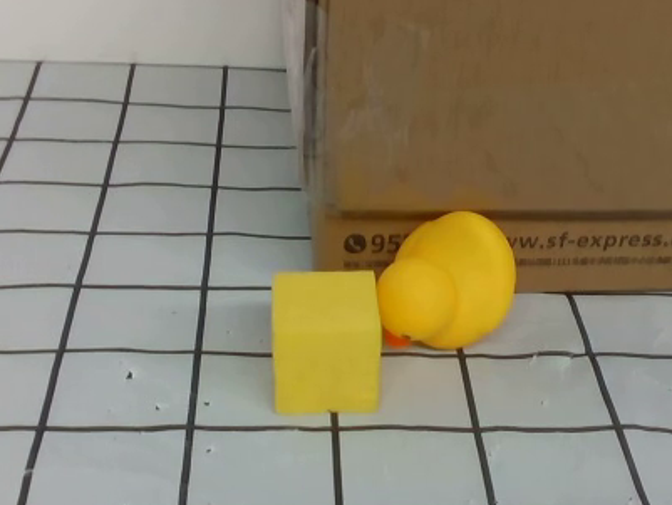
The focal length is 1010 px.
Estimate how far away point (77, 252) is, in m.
0.43
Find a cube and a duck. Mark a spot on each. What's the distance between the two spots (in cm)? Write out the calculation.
Cube: at (327, 322), depth ≈ 34.0 cm
Duck: at (446, 291), depth ≈ 36.6 cm
Gap in the image plane ≈ 4.5 cm
Depth gap = 36.6 - 34.0 = 2.6 cm
Straight-line distance = √(gap in the image plane² + depth gap²) = √(4.5² + 2.6²) = 5.2 cm
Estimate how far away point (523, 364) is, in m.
0.39
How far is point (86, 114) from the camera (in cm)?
53.0
